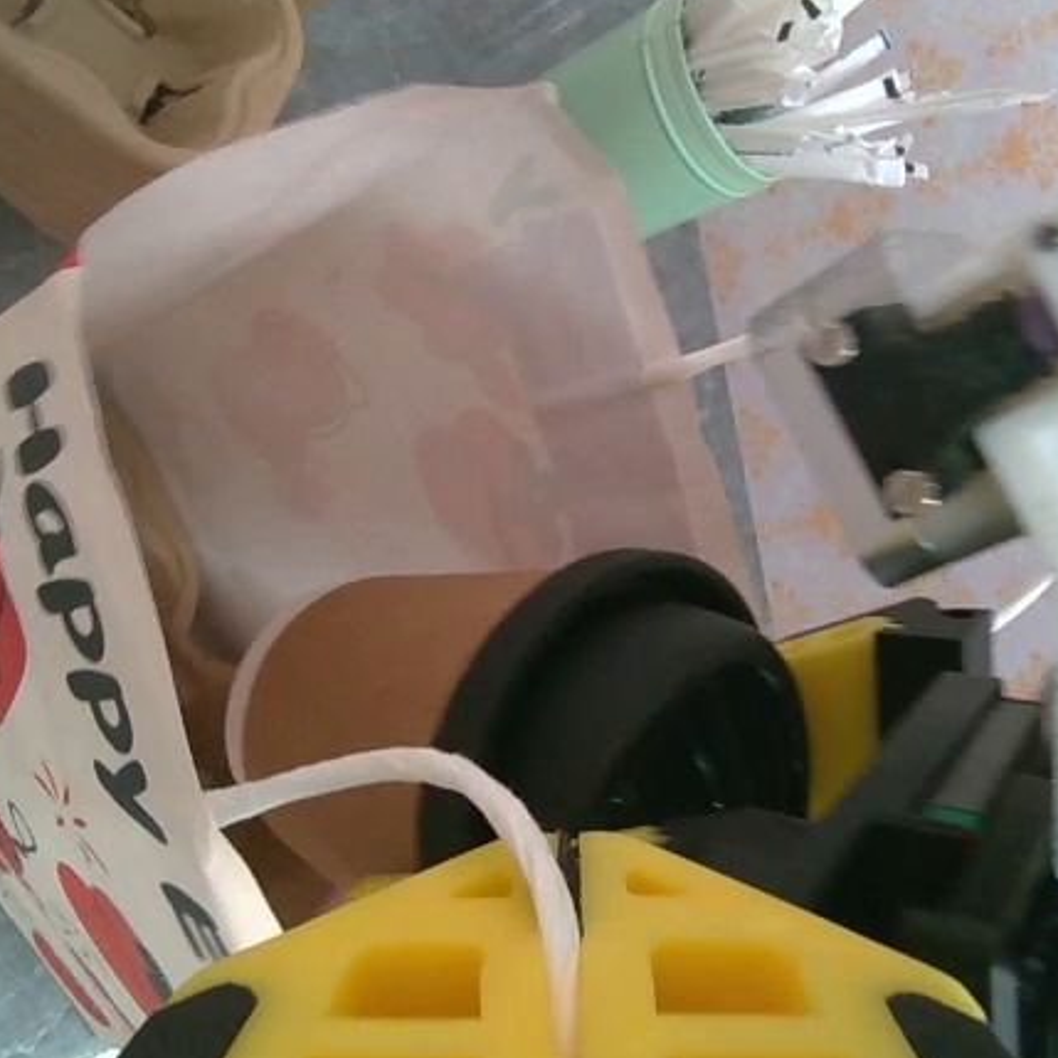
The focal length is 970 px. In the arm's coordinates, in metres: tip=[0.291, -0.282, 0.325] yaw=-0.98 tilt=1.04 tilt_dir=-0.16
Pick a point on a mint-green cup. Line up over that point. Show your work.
Mint-green cup: at (625, 90)
Spot straight below the gripper: (110, 832)
Gap right in the picture ≈ 0.249 m
Gap up in the picture ≈ 0.319 m
Picture right, in the arm's axes = (cos(yaw), sin(yaw)) = (cos(-0.98), sin(-0.98)) = (0.557, -0.830)
Picture up, in the arm's axes = (-sin(yaw), cos(yaw)) = (0.830, 0.557)
Move = gap right · picture right + gap up · picture up = 0.249 · (0.557, -0.830) + 0.319 · (0.830, 0.557) = (0.403, -0.029) m
Goal = tip + move = (0.291, -0.282) + (0.403, -0.029) = (0.694, -0.311) m
Distance to move = √(0.403² + (-0.029)²) = 0.404 m
Lined up before moving (within 0.02 m)? 0.404 ≥ 0.02, so no
